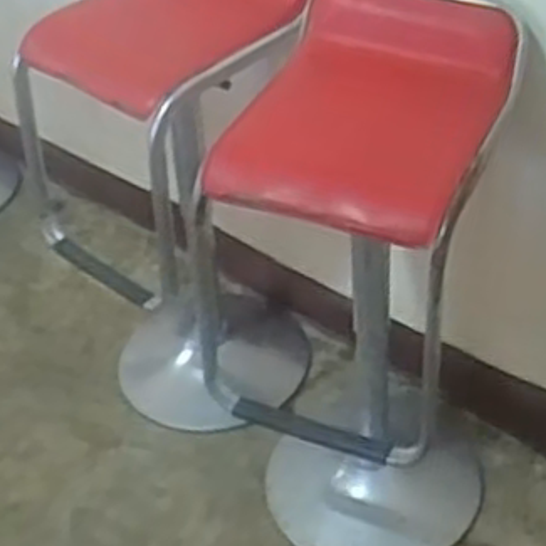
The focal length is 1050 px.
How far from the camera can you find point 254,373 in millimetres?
2095

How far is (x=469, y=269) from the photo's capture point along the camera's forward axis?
199.3 cm

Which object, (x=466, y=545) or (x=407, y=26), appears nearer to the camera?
(x=407, y=26)

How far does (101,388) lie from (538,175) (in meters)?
0.94

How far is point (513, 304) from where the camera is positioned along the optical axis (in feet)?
6.70

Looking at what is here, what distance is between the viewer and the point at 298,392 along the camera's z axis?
6.918ft

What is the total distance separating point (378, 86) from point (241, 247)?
2.499ft

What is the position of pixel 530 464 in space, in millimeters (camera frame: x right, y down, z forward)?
(450, 332, 1854)

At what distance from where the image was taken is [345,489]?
71.60 inches

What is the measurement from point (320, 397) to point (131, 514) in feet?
1.46

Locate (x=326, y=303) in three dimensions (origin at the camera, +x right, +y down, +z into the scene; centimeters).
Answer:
(10.9, 5.9, 212.0)

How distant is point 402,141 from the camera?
57.23 inches

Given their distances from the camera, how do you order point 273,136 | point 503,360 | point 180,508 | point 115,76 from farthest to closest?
point 503,360
point 180,508
point 115,76
point 273,136

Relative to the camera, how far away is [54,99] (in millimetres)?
2094

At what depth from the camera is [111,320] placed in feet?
7.33

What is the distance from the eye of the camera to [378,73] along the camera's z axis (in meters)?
1.46

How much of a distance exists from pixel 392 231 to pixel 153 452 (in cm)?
84.3

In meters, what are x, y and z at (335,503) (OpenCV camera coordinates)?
(0.106, 0.385, 1.812)

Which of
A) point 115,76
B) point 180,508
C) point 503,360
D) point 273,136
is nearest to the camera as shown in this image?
point 273,136

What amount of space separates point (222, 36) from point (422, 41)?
0.37m

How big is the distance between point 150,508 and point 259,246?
1.765 feet
